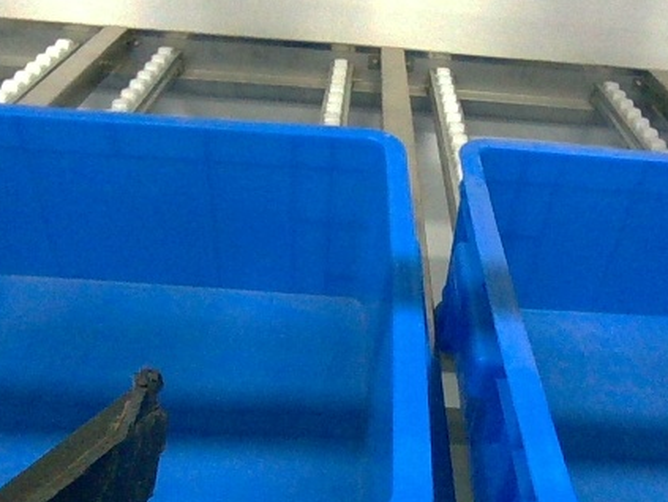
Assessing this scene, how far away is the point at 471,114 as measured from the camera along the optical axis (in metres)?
1.013

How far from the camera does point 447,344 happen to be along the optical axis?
485mm

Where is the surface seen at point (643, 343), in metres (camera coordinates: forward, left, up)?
(0.525, -0.262, -0.079)

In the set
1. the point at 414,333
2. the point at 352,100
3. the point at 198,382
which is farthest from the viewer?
the point at 352,100

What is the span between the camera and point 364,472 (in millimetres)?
416

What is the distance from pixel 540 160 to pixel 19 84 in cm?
76.9

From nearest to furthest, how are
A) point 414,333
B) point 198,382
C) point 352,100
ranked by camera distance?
1. point 414,333
2. point 198,382
3. point 352,100

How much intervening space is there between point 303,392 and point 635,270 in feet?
0.955

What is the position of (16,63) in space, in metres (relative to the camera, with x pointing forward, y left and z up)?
(1.054, 0.508, 0.300)

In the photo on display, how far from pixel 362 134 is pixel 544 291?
21.1 centimetres

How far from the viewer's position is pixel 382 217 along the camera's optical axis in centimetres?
41.8

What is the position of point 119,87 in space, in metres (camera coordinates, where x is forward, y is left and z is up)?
(0.963, 0.316, 0.240)

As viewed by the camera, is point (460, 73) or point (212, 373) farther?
point (460, 73)

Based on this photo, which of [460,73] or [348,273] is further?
[460,73]

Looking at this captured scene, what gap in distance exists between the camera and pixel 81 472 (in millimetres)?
77

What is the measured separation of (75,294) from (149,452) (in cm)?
48.5

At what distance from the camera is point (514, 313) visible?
1.036 ft

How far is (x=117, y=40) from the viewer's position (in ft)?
3.263

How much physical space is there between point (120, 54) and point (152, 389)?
3.311 ft

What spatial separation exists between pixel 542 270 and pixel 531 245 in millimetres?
29

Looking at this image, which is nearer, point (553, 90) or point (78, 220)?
point (78, 220)

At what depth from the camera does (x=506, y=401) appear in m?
0.290

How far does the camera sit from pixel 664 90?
937 mm
